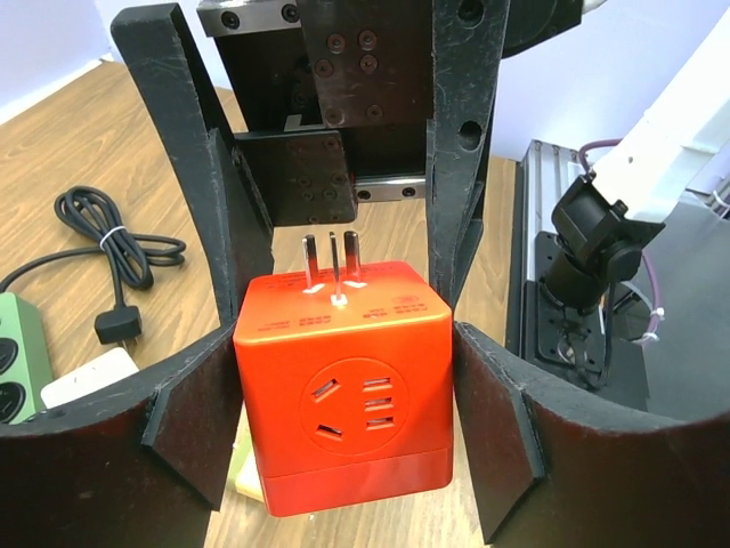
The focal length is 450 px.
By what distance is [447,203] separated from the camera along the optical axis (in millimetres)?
144

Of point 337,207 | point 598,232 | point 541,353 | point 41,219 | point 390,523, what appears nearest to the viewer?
point 337,207

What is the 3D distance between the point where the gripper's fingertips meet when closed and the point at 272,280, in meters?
0.034

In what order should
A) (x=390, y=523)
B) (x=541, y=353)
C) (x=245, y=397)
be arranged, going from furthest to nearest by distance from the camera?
(x=541, y=353) → (x=390, y=523) → (x=245, y=397)

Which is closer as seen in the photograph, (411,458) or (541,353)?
(411,458)

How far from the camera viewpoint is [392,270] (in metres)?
0.155

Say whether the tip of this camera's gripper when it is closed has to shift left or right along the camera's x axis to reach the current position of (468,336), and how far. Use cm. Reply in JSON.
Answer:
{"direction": "right", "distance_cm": 3.4}

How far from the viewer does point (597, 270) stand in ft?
1.393

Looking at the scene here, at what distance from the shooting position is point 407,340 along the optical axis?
0.394ft

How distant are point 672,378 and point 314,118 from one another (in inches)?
18.47

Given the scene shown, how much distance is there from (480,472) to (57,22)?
0.858 m

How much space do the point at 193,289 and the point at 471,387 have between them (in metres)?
0.396

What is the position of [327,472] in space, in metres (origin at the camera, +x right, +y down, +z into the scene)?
(-0.012, 0.056, 0.130)

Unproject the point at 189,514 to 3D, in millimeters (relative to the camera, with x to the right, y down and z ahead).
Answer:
(-40, 53, 100)

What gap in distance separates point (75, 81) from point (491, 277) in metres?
0.699

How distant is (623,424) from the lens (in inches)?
2.42

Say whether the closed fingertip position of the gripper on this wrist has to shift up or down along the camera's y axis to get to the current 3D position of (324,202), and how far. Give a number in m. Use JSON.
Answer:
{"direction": "up", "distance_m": 0.050}

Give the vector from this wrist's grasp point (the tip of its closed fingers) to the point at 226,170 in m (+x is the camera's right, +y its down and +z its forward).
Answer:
(-0.043, -0.054, 0.003)

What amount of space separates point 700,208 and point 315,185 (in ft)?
2.355

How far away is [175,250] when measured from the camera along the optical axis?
0.456m

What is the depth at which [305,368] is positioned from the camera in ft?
0.388

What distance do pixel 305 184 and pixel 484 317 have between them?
1.127 feet

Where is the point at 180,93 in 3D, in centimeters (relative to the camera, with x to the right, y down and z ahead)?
(-5.8, -5.8, 13.8)

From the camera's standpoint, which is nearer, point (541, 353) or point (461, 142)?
point (461, 142)

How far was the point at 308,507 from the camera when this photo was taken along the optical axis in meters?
0.133

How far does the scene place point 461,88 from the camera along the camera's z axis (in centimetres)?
13.3

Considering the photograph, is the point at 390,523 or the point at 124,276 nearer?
the point at 390,523
